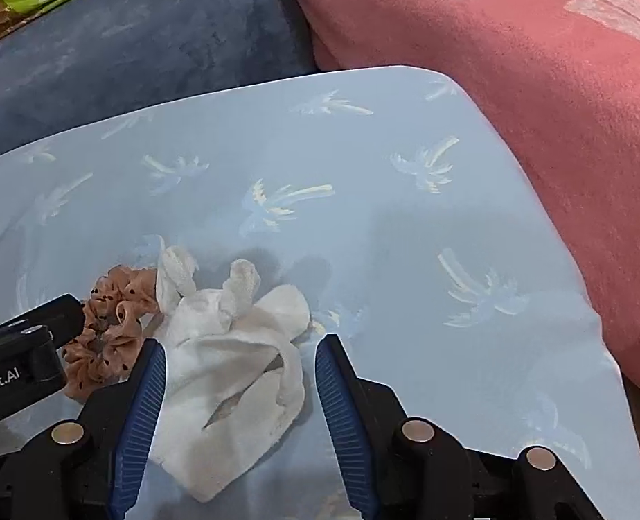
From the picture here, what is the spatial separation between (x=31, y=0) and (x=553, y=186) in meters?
0.896

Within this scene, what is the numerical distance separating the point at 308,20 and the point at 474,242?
47.2cm

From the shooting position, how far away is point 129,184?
0.866ft

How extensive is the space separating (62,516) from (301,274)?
0.553 feet

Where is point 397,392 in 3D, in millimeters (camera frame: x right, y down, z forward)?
(34, 56, 175)

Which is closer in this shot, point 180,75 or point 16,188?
point 16,188

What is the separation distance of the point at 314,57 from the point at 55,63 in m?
0.390

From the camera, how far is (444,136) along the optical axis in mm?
267

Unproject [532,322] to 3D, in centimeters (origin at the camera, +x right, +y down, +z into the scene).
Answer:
(10.3, 3.0, 18.7)

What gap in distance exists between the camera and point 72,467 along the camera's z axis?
0.212ft

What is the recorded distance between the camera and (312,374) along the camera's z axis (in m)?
0.183

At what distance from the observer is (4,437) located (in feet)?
0.539

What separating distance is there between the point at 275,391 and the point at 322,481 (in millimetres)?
42

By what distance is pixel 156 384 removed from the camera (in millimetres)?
106

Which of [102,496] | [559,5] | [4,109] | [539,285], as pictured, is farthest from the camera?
[4,109]

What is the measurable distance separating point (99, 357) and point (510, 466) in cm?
17.1

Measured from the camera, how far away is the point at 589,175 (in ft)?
0.944

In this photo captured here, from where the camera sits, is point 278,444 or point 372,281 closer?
point 278,444

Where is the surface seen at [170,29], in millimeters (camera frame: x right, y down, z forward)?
(-187, -307, 485)

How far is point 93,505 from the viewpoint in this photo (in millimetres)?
59

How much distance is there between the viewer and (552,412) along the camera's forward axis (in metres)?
0.161

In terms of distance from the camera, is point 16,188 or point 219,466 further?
point 16,188

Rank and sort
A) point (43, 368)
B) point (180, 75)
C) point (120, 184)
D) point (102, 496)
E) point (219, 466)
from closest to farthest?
point (102, 496) → point (43, 368) → point (219, 466) → point (120, 184) → point (180, 75)
